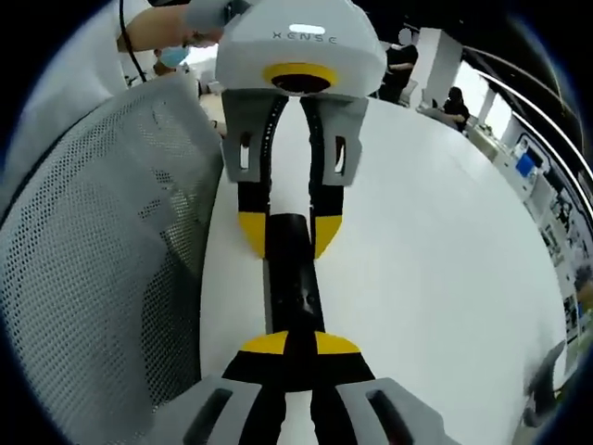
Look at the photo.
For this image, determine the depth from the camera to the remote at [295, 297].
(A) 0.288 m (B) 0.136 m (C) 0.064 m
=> (B) 0.136 m
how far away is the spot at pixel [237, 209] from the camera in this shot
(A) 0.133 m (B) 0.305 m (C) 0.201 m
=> (C) 0.201 m
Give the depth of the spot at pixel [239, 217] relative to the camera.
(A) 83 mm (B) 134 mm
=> (B) 134 mm
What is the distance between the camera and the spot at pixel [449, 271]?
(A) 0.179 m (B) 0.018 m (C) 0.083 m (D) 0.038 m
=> (A) 0.179 m
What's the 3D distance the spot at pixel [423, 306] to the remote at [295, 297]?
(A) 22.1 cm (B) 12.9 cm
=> (B) 12.9 cm
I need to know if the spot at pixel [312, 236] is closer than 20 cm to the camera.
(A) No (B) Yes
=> (B) Yes
